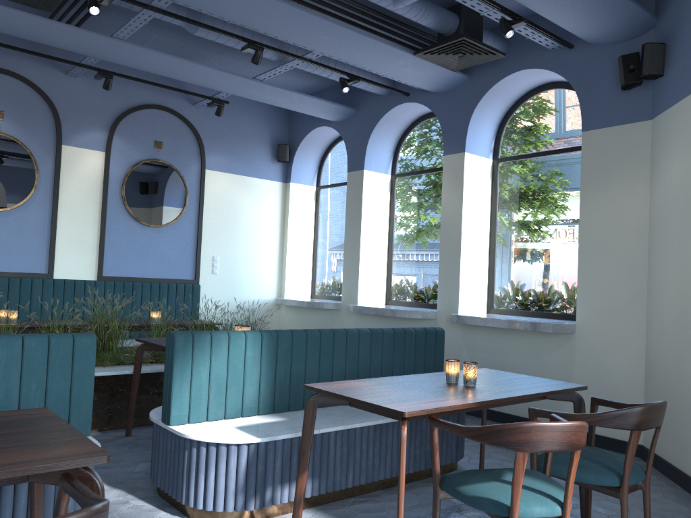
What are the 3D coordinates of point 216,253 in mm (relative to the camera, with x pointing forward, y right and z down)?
(8073, -1734, -77)

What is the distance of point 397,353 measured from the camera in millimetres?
4275

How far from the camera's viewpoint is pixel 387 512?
3.31 meters

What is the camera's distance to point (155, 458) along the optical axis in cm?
337

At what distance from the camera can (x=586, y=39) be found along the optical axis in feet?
16.7

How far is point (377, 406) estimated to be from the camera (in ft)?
8.26

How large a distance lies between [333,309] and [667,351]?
4.24 meters

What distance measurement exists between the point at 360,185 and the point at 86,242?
3334 mm

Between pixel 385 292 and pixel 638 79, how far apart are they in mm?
3916

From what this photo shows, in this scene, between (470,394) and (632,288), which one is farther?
(632,288)

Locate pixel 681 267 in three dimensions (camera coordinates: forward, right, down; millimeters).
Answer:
(4180, 2345, 59)

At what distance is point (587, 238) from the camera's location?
203 inches

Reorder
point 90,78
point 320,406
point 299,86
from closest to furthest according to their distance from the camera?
1. point 320,406
2. point 90,78
3. point 299,86

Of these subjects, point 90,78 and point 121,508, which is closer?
point 121,508

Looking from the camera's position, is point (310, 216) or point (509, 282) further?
point (310, 216)

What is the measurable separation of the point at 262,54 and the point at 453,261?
2.80m

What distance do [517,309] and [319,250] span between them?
11.5 ft

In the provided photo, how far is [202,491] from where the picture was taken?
9.96 ft

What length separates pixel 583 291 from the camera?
5.15m

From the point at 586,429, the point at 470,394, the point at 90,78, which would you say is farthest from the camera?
the point at 90,78

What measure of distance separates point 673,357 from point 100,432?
14.1 feet

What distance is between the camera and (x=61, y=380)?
284 cm

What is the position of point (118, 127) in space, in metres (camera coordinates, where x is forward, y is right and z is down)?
(7.23, -2.74, -1.59)
